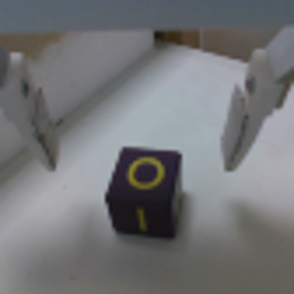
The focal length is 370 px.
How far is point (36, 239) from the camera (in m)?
0.199
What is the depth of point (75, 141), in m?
0.247
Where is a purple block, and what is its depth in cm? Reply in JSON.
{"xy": [145, 197], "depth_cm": 17.1}
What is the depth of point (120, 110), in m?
0.266
